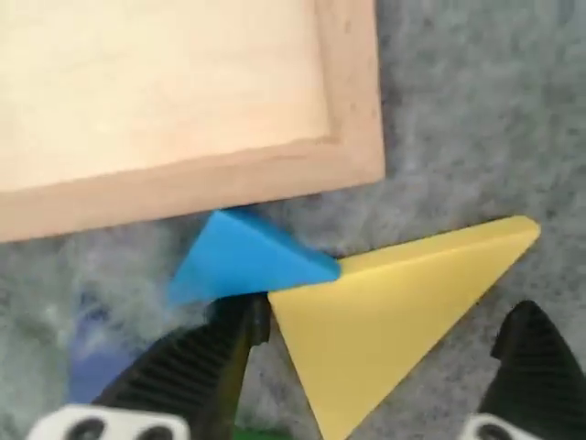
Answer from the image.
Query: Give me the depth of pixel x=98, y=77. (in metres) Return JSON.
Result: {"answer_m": 0.091}
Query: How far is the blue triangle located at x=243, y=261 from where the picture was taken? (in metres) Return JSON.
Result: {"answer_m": 0.108}
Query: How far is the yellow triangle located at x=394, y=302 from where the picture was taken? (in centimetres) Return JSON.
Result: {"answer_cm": 11.4}
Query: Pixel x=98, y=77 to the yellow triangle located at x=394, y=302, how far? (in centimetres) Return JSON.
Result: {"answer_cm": 9.1}
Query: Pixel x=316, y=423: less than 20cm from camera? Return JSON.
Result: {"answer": true}
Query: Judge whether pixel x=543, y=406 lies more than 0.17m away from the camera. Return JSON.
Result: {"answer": false}
